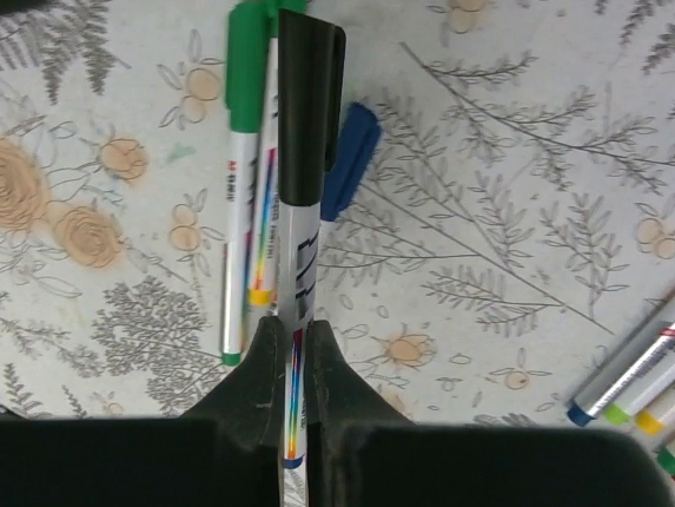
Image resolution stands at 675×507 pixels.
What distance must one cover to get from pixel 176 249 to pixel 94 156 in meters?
0.05

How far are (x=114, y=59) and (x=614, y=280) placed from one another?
0.20m

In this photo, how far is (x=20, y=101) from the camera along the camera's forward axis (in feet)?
0.61

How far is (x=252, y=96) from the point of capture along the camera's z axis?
17.2 cm

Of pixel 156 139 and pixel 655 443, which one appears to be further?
pixel 655 443

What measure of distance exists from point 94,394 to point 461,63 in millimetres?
217

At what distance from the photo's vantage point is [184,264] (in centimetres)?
20.9

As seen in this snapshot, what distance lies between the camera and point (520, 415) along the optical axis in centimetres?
22.6

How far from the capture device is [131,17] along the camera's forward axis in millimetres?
174

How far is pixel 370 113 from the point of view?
0.18m

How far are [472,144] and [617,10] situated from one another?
0.190 ft

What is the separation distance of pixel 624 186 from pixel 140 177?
17.9cm

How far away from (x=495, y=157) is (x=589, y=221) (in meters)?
0.04

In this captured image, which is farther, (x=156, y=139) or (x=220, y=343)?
(x=220, y=343)

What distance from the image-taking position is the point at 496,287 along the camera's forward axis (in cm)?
20.4

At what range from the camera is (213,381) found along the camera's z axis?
0.23 metres

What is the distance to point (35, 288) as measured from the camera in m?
0.22

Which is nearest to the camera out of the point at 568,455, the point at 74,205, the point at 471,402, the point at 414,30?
the point at 568,455

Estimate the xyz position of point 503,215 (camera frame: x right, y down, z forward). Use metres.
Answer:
(0.061, -0.014, 0.193)

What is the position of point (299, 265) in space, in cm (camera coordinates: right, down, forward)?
(-1.0, 0.3, 12.8)

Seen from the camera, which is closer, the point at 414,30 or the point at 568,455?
the point at 568,455

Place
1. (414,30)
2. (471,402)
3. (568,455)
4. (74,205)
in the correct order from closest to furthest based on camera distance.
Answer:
(568,455) → (414,30) → (74,205) → (471,402)

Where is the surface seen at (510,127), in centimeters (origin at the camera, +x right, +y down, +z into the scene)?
(5.9, -4.3, 18.1)
